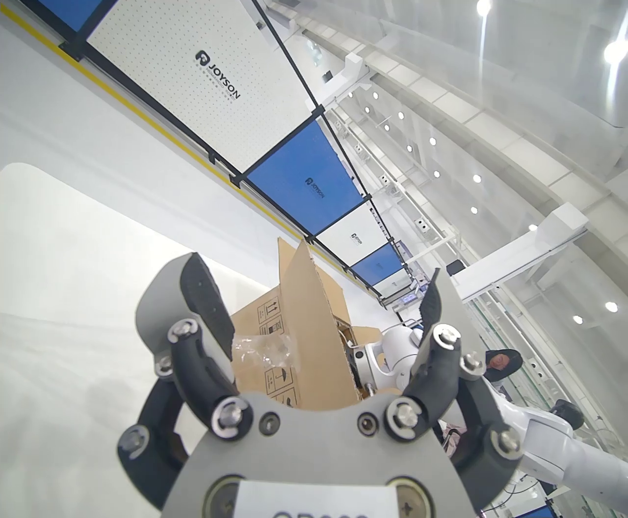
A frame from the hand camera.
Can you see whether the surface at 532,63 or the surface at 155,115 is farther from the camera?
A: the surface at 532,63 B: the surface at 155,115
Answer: A: the surface at 532,63
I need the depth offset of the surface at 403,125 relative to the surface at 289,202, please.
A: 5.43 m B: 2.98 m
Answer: A: 5.43 m
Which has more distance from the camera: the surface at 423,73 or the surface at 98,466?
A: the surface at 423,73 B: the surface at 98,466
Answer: A: the surface at 423,73
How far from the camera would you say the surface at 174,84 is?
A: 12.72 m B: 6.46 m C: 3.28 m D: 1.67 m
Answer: D: 1.67 m
